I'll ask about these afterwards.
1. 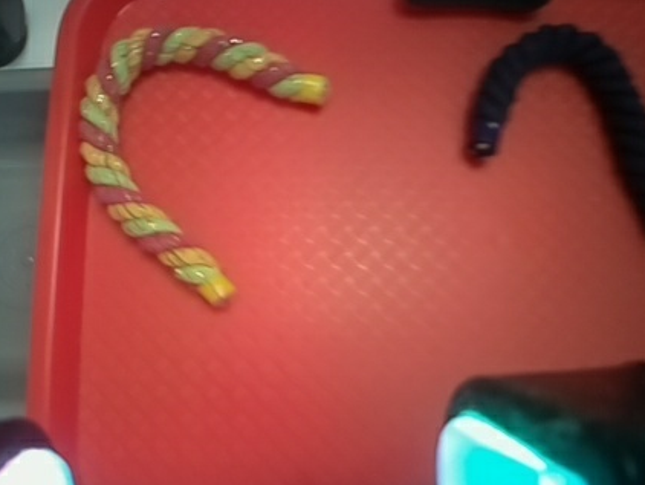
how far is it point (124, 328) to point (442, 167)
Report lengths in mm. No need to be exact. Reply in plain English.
The distance from point (124, 328) to point (442, 167) is 162 mm.

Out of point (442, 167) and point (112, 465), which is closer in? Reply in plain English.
Weighing point (442, 167) against point (112, 465) for camera distance, the nearer is point (112, 465).

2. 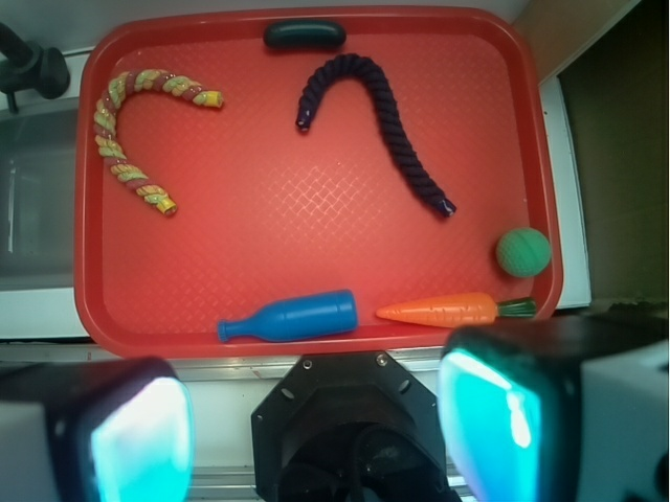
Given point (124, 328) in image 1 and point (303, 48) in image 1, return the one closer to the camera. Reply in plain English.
Of point (124, 328) in image 1 and point (303, 48) in image 1, the shallower in depth is point (124, 328) in image 1.

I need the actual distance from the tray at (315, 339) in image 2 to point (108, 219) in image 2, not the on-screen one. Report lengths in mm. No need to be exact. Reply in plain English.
Point (108, 219) in image 2 lies at a distance from the tray at (315, 339) in image 2 of about 205 mm.

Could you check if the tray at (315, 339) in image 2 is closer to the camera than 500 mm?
yes

